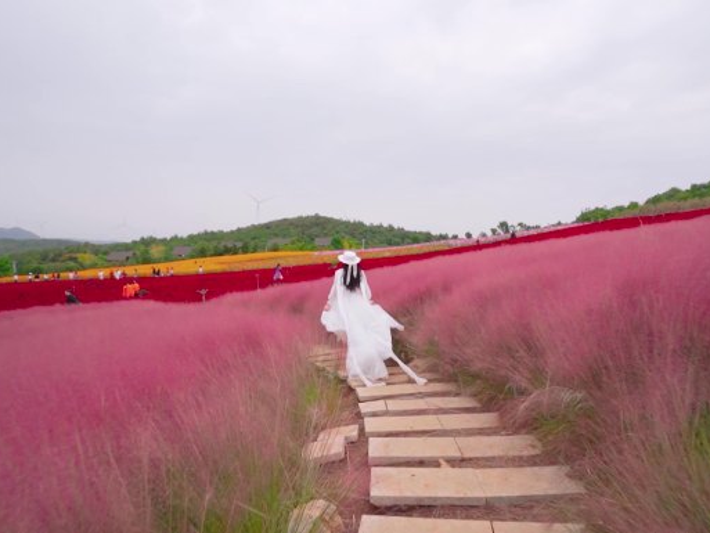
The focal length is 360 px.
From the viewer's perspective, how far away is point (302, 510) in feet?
5.06

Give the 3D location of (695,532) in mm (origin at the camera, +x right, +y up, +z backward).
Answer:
(1000, -779, -989)

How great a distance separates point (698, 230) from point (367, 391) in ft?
12.1

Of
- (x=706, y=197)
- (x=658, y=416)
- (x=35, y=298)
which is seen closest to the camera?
(x=658, y=416)

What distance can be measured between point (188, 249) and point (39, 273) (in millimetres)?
16867

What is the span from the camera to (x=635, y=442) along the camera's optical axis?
140cm

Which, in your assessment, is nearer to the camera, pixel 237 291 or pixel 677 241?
pixel 677 241

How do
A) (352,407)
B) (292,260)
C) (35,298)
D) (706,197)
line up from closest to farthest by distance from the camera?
(352,407), (35,298), (706,197), (292,260)

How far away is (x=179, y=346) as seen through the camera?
259 centimetres

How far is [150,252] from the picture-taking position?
139 ft

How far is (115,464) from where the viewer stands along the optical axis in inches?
50.5

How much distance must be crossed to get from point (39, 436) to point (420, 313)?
4778 millimetres

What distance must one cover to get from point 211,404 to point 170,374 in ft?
1.01

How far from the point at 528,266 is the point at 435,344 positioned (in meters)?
1.60

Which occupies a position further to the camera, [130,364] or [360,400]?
[360,400]

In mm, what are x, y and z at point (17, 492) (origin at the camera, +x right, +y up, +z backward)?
(-881, -594, -1022)

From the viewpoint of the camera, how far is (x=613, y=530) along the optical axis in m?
1.18

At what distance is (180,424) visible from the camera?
177cm

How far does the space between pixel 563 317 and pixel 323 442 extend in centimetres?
179

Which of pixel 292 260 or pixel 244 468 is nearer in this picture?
pixel 244 468

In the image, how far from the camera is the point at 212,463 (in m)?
1.64

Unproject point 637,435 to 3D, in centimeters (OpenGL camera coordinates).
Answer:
(120, -72, -145)

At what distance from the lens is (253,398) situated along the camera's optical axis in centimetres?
239
